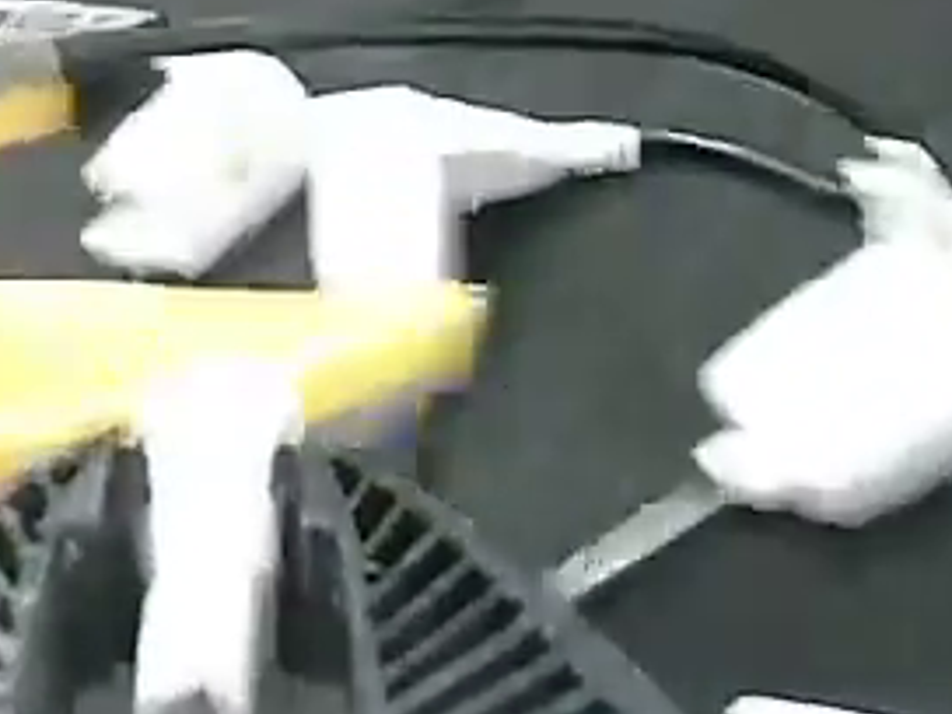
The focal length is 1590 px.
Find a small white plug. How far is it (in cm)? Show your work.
Position in the image: (215, 432)
Opposite edges: (178, 712), (226, 362)
Span in pixels = √((226 - 178)² + (712 - 362)²) = 353 px
True span ≈ 2.7 cm
Depth = focal length × true span / span in pixels = 1590 × 2.7 / 353 = 12.2 cm
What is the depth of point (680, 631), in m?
0.247
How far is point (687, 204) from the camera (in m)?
0.291
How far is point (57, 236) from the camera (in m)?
0.376
